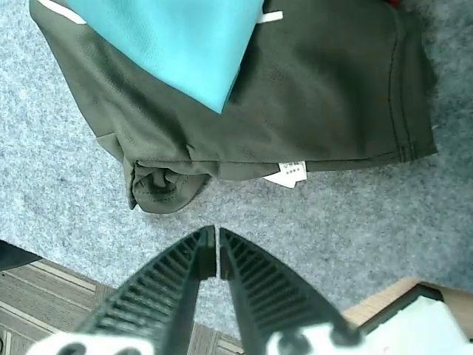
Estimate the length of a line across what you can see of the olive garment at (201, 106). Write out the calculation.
Physical size ≈ 21.9 cm
Opposite edges: (78, 106), (427, 106)
Size in pixels = 427 − 78 = 349 px
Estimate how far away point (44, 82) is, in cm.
27.1
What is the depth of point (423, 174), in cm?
20.1
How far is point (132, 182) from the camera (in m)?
0.230
